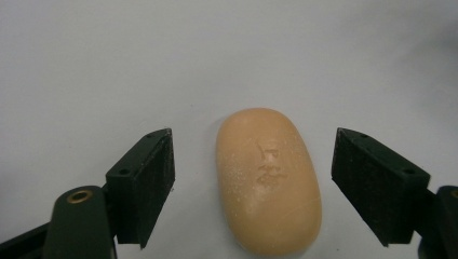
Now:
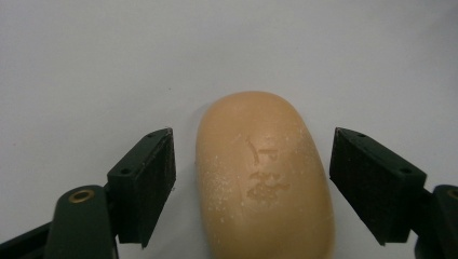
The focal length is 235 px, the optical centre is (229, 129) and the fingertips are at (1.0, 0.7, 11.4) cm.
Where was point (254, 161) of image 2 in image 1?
[261, 158]
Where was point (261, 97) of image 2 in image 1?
[265, 112]
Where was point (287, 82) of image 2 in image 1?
[285, 101]
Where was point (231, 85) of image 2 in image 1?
[240, 103]
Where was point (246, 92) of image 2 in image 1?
[254, 108]
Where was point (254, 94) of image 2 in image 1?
[260, 109]
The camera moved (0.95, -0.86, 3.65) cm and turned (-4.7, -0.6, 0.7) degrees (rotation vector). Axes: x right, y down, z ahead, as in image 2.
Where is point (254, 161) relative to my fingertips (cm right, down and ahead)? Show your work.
Match in image 1: (261, 158)
Lens distortion: small
Corrected for the turn = (261, 158) rotated by (4.7, 0.6, -0.7) degrees = (264, 138)
Shift in y = 138 − 161 = -23 px
Pixels from centre = 138 − 129 = 9 px
Depth = (focal length × move down − pixels from centre × move ahead) ÷ shift = (235 × (-0.86) − 9 × 3.65) ÷ (-23) = (-202.1 − 32.85) ÷ (-23) = -234.95 ÷ (-23) = 10.2 cm
Right of the camera = (x − centre x) × depth ÷ focal length = (254 − 229) × 10.2 ÷ 235 = 1.1 cm
Down from the camera = (y − centre y) × depth ÷ focal length = (161 − 129) × 10.2 ÷ 235 = 1.4 cm
From the fingertips = (right, down, depth) − fingertips = (1.1, 1.4, 10.2) − (1.0, 0.7, 11.4) = (0.1, 0.7, -1.2) cm
If I closed now, would that point be between the fingertips? yes
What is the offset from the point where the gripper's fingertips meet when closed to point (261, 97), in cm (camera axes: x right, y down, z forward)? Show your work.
Match in image 1: (265, 112)
Lens distortion: small
Corrected for the turn = (265, 112) rotated by (4.7, 0.6, -0.7) degrees = (268, 92)
Shift in x = 268 − 261 = 7 px, too small to triangulate
Depth by eye ≈ 12.1 cm
Right of the camera = (x − centre x) × depth ÷ focal length = (261 − 229) × 12.1 ÷ 235 = 1.6 cm
Down from the camera = (y − centre y) × depth ÷ focal length = (97 − 129) × 12.1 ÷ 235 = -1.6 cm
From the fingertips = (right, down, depth) − fingertips = (1.6, -1.6, 12.1) − (1.0, 0.7, 11.4) = (0.6, -2.3, 0.7) cm
If I closed now, would that point be between the fingertips? no
